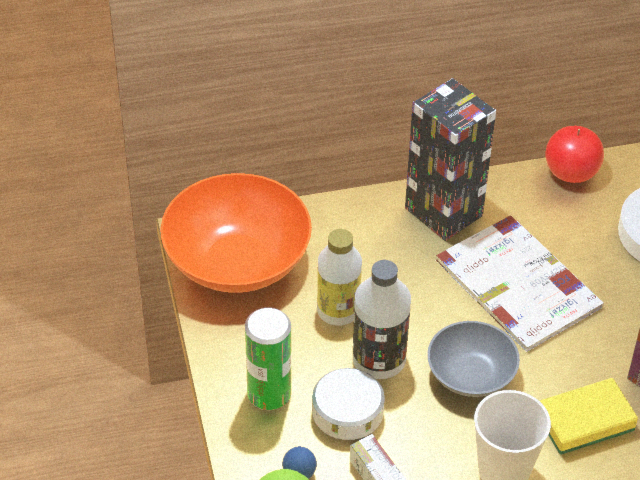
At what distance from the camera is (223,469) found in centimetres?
187.5

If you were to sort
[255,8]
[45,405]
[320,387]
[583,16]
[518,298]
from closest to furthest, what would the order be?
[320,387] → [518,298] → [255,8] → [583,16] → [45,405]

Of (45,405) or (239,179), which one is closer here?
(239,179)

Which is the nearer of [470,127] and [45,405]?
[470,127]

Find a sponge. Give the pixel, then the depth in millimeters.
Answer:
(588, 416), 1899 millimeters

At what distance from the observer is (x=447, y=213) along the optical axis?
2.08 meters

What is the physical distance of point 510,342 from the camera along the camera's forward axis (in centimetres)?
196.4

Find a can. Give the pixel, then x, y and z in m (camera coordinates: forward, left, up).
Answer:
(348, 404), at (1.895, -0.033, -0.192)

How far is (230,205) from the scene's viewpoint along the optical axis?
2.12 meters

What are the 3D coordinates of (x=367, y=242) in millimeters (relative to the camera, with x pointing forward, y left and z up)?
(2112, -62, -3)

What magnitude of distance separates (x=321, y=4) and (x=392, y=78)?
19.7 centimetres

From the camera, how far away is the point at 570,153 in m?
2.14

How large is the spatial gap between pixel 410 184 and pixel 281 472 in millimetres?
483

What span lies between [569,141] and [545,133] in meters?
0.47

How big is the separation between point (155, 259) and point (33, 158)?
2.325 feet

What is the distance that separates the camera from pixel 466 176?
205.0 cm

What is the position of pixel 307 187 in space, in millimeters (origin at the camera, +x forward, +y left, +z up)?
(2577, 20, 83)

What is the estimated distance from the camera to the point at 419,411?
6.341 feet

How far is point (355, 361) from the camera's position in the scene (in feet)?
6.46
